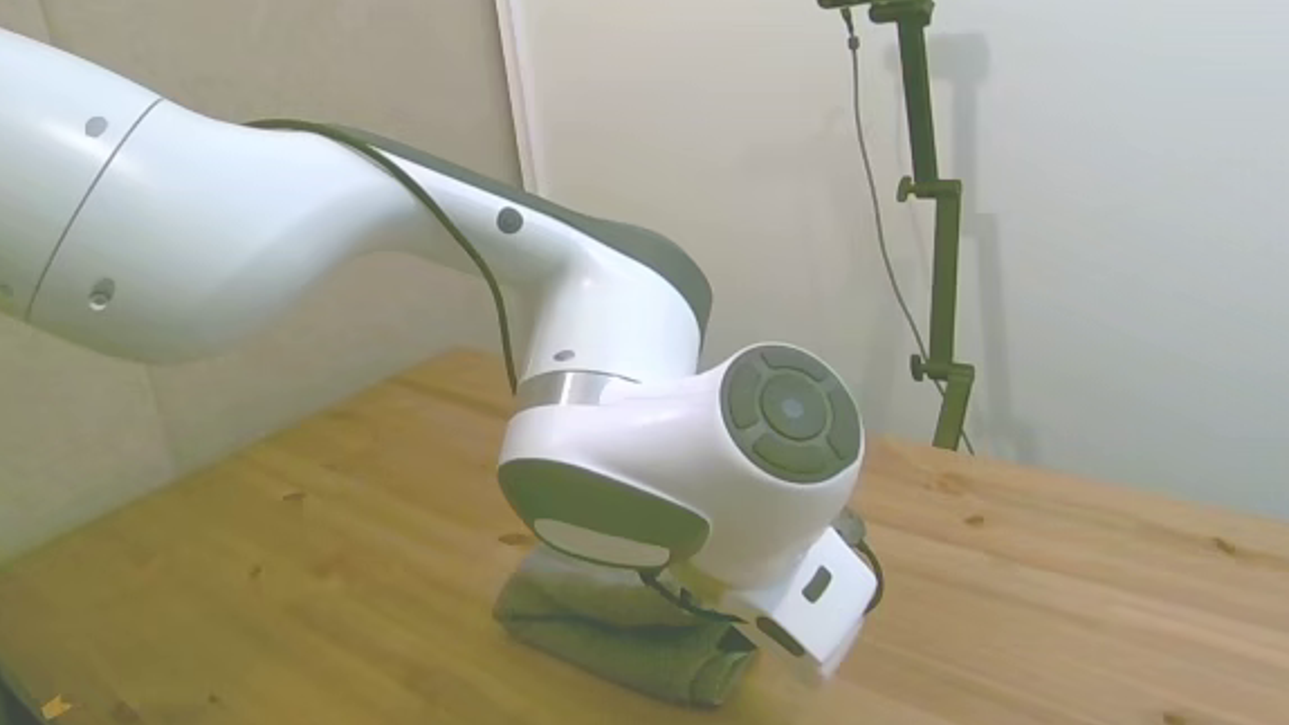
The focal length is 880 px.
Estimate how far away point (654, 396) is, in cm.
41.8
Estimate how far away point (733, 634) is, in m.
0.61
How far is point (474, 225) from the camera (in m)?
0.45
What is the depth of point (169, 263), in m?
0.34
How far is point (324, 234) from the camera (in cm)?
38.5
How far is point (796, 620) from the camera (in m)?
0.49
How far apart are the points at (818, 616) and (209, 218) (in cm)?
38.1
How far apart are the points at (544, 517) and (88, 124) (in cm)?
26.0
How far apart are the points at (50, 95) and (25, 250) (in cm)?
5.9
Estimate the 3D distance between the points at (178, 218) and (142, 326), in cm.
4.5
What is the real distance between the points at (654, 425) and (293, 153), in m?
0.20
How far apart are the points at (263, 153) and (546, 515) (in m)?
0.21
